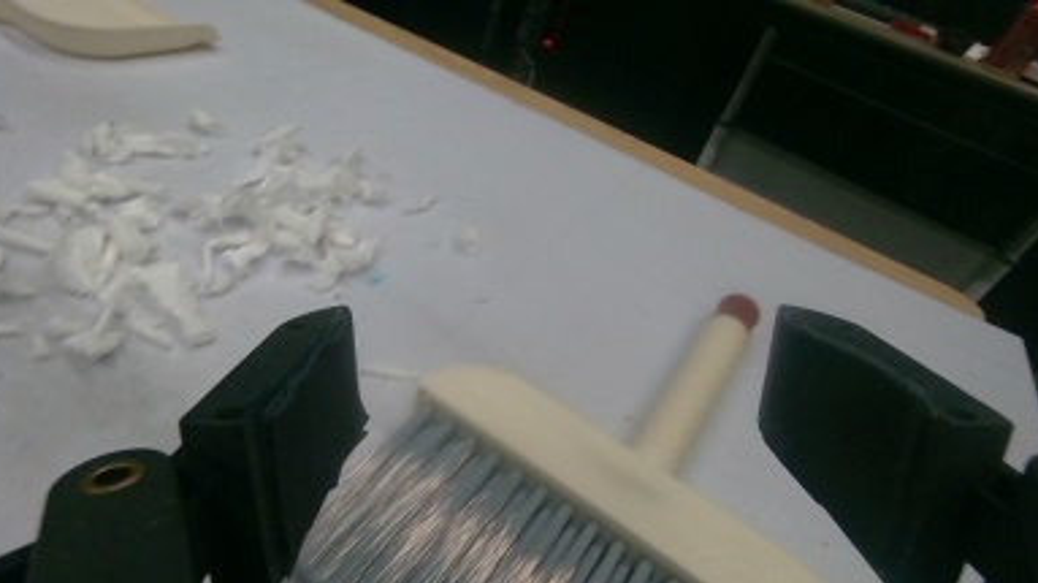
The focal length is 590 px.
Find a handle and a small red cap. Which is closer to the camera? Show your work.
Handle: at (676, 418), depth ≈ 25.3 cm
Small red cap: at (735, 305), depth ≈ 30.7 cm
Depths: 25.3 < 30.7
Answer: handle
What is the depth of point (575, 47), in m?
1.845
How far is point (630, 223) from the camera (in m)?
0.379
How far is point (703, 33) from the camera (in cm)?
157.5
